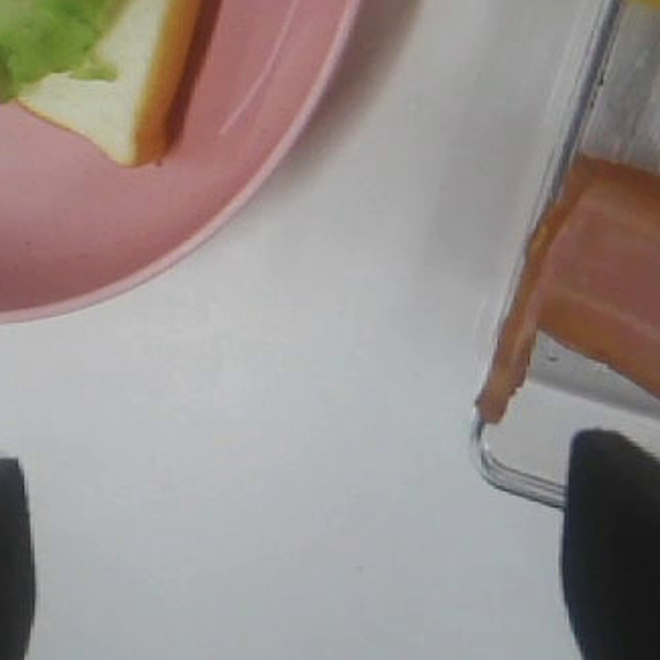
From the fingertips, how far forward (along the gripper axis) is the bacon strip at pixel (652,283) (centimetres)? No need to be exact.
12 cm
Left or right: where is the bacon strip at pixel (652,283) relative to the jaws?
Right
